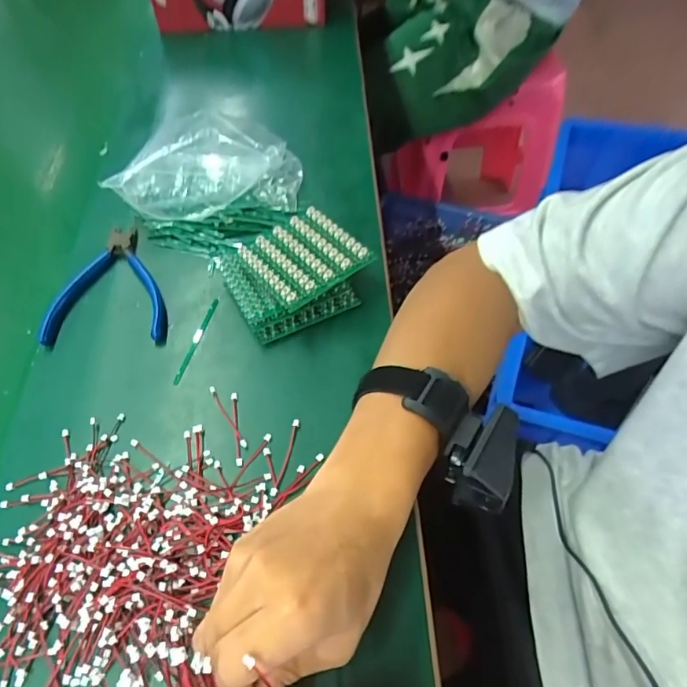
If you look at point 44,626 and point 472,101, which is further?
point 472,101

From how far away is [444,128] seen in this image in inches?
45.65

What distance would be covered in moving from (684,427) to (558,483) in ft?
0.588

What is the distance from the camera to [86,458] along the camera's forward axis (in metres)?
0.316

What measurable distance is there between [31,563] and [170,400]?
139mm

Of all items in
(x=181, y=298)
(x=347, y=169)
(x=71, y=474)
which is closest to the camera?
(x=71, y=474)

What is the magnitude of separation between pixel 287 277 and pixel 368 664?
269mm

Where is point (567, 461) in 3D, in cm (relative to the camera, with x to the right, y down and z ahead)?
(21.9, 12.0, 49.2)

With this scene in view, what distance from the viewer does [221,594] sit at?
8.06 inches

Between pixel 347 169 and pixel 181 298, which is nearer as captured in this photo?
pixel 181 298

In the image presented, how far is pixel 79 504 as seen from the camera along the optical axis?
0.289 meters

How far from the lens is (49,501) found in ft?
0.966

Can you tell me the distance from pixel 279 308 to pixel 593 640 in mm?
356

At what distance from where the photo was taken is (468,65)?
3.487 ft

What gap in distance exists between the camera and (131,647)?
0.250 m

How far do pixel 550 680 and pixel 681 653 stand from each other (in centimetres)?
10.3

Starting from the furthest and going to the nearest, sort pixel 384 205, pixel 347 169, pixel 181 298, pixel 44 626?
1. pixel 384 205
2. pixel 347 169
3. pixel 181 298
4. pixel 44 626

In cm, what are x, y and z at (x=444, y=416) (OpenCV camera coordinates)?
(5.7, 4.3, 28.2)

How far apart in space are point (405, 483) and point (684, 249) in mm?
198

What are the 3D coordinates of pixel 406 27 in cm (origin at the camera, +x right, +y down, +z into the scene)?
(12.7, -68.6, 114.4)

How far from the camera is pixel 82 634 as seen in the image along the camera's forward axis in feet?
0.822

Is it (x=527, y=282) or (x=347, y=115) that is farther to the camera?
(x=347, y=115)

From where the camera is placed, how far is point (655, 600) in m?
0.348
